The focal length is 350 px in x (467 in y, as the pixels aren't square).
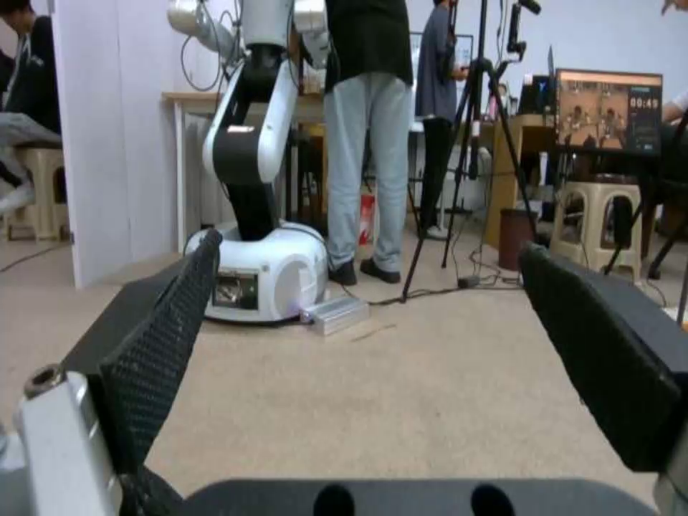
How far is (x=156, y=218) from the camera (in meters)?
1.813

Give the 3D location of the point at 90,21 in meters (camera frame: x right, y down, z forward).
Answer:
(-1.025, -0.716, 1.387)

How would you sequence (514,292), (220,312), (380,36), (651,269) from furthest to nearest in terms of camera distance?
(651,269) → (514,292) → (380,36) → (220,312)

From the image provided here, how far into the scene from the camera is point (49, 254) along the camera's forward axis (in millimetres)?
1810

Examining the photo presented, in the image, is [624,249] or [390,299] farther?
[624,249]

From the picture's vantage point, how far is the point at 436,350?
1091 mm

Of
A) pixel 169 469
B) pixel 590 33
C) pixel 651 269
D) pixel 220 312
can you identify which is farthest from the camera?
pixel 590 33

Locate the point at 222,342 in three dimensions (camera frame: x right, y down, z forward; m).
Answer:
(-0.383, 0.196, 1.084)

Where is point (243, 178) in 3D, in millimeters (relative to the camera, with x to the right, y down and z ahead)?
(-323, -190, 1103)

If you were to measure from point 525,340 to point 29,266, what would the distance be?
7.129ft

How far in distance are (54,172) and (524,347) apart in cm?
252.7

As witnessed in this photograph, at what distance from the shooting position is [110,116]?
1.488 meters

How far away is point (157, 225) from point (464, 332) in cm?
156.5

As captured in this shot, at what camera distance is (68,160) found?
4.353 feet

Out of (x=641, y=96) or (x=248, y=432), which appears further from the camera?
(x=641, y=96)

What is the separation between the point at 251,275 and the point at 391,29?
35.57 inches

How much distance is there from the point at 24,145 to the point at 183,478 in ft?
7.287

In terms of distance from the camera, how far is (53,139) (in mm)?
2044

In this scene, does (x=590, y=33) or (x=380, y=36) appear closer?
(x=380, y=36)

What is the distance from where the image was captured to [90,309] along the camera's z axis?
4.141 feet

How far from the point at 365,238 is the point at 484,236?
81.3 cm

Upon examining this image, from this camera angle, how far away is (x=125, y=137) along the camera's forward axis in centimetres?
156.9

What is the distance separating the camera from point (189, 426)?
761mm
